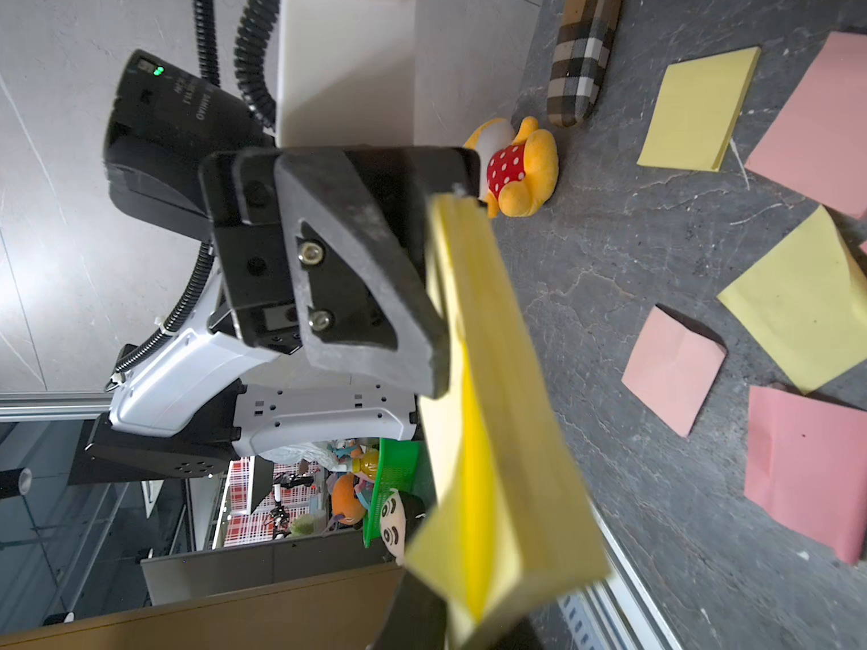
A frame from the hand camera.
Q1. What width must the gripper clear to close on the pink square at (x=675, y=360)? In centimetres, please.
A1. Around 6.9 cm across.

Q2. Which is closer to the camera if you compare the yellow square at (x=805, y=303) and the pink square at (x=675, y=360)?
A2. the yellow square

